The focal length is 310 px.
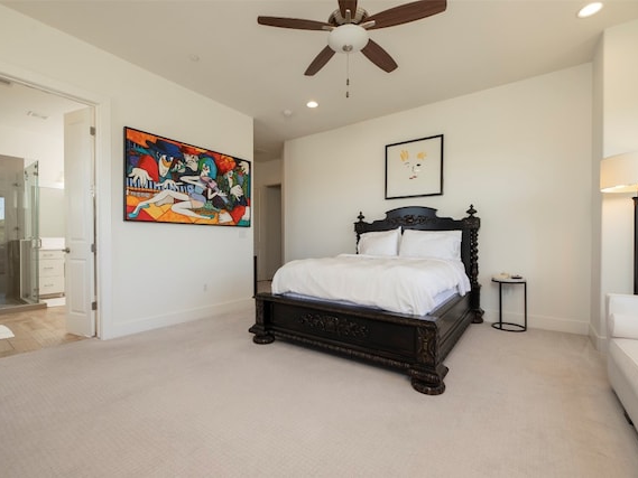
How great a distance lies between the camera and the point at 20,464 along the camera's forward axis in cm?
138

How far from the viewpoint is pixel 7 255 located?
502 cm

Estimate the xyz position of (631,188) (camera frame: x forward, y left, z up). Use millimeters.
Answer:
(2686, -2653, 428)

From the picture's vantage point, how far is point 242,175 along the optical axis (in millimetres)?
4581

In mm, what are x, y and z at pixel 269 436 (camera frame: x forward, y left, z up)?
(1621, 266, -1050)

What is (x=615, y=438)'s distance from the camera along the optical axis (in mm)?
1625

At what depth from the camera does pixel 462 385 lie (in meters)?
2.20

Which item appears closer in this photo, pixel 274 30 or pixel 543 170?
pixel 274 30

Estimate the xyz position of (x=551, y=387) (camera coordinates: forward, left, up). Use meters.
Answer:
(2.18, -1.61, -1.04)

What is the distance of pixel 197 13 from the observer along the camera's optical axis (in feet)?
8.41

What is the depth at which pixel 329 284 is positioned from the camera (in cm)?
268

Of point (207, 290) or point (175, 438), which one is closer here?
point (175, 438)

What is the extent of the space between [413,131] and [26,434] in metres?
4.88

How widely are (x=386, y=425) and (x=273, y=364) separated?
111 centimetres

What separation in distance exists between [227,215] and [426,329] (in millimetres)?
3163

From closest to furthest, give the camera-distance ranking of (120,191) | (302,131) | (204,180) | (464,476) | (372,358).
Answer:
(464,476), (372,358), (120,191), (204,180), (302,131)

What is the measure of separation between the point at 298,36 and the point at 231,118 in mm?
1955

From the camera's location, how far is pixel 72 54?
287 centimetres

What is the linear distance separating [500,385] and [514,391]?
0.09m

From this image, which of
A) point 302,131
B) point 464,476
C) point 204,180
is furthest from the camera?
point 302,131

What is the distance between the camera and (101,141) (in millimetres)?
3114

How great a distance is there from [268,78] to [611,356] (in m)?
3.94

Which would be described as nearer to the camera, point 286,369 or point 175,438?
point 175,438
